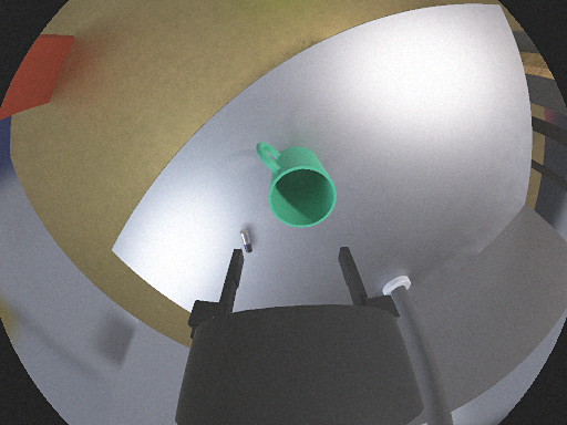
### i need the depth for the battery at (246, 240)
A: 17.0 cm B: 24.4 cm C: 35.0 cm
C

### In terms of depth, which comes first from the camera: the mug at (298, 186) or the spot at pixel (117, 201)?
A: the mug at (298, 186) B: the spot at pixel (117, 201)
A

### Find the distance between the spot at pixel (204, 47) and the camera.
A: 40.0 cm B: 77.2 cm C: 149.0 cm
B

### How far off is the spot at pixel (117, 201) from the mug at (298, 186)?
A: 193.0 cm B: 90.2 cm
A

